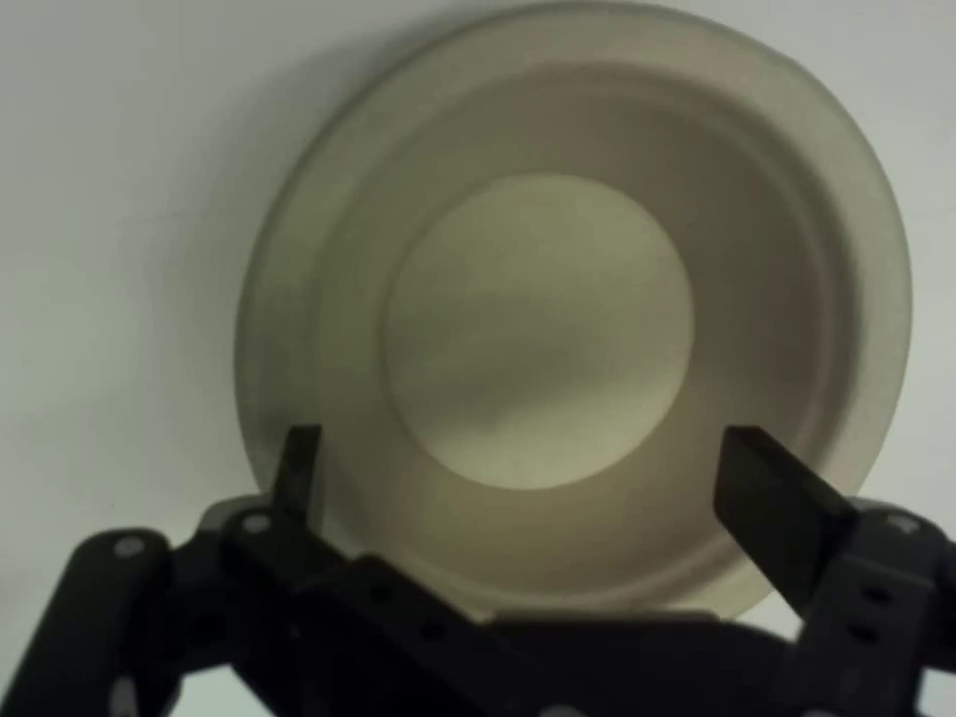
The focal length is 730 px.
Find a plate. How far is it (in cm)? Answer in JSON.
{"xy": [545, 318], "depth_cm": 20.4}
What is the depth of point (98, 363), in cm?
19.7
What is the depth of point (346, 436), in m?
0.188
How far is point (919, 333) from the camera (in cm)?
21.4
